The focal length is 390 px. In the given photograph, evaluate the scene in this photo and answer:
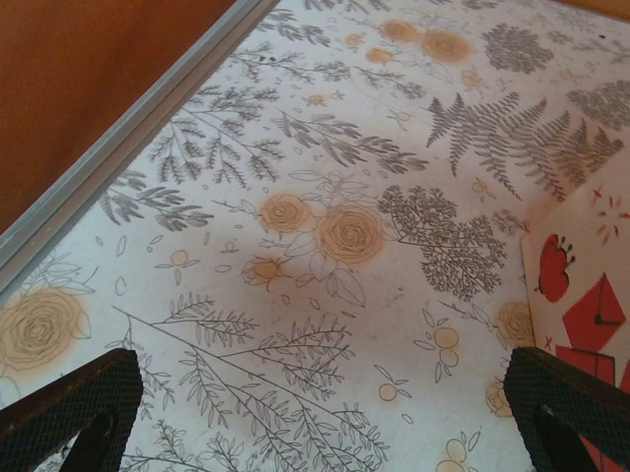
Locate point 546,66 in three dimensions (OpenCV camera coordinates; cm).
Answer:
(18.6, -13.6, 30.5)

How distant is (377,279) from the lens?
21.3 cm

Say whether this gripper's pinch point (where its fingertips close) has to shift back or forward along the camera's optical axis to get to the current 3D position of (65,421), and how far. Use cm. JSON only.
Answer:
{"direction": "back", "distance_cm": 2.6}

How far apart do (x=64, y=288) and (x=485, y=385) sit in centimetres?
22.5

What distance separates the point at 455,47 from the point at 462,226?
170mm

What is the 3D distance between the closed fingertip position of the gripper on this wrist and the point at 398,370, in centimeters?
10.9

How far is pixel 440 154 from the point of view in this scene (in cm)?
25.7

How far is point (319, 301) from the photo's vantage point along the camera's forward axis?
206 mm

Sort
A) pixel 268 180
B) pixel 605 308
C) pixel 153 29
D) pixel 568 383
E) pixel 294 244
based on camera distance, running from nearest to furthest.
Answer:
pixel 568 383 < pixel 605 308 < pixel 294 244 < pixel 268 180 < pixel 153 29

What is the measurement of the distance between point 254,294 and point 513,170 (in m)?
0.186

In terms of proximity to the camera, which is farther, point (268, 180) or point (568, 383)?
point (268, 180)

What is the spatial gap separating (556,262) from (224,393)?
0.569 ft

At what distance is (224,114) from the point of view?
267 millimetres

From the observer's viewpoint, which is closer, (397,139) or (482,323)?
(482,323)

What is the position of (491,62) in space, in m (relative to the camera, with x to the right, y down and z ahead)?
(0.141, -0.138, 0.305)

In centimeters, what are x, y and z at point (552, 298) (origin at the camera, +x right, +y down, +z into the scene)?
(11.5, 3.1, 18.4)

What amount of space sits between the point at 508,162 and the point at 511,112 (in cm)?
4.9

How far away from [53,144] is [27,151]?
19mm

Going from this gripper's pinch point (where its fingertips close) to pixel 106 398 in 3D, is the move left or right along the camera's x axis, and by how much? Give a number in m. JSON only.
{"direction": "left", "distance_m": 0.047}

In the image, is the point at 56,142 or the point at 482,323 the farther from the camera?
the point at 56,142

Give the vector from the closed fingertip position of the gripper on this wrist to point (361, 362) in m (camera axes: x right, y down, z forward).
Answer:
(0.021, 0.031, 0.097)

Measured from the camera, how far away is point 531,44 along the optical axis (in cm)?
31.7

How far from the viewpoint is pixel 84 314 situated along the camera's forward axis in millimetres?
198

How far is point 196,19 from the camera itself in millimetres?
354

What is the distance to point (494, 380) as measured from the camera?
190 millimetres

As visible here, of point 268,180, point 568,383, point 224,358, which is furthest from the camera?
point 268,180

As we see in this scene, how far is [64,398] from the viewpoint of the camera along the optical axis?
0.226 feet
